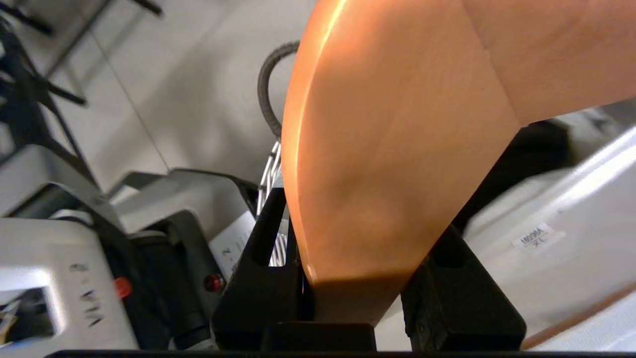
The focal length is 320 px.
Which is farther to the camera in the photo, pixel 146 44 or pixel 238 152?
pixel 146 44

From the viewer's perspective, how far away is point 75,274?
29.1 cm

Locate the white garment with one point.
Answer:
(572, 234)

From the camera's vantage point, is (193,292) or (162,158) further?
(162,158)

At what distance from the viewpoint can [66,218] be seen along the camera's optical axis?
1.072 ft

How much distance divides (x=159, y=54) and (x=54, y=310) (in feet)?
2.983

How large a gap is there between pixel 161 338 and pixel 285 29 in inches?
28.01

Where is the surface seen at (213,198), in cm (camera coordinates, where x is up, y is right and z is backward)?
(-3.9, -18.2, -54.7)

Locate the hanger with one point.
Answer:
(397,148)

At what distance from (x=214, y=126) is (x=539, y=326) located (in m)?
0.816

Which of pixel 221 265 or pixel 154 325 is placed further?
pixel 221 265

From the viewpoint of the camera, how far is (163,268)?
432 millimetres

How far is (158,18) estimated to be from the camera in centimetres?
100.9

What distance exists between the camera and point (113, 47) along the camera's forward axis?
3.557ft

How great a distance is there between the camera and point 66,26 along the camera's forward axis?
1198 mm

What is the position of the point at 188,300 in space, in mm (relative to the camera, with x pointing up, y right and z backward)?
(-169, -179, -435)

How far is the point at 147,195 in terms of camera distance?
603mm

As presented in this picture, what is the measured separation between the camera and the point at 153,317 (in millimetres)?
354

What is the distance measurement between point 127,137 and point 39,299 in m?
0.844
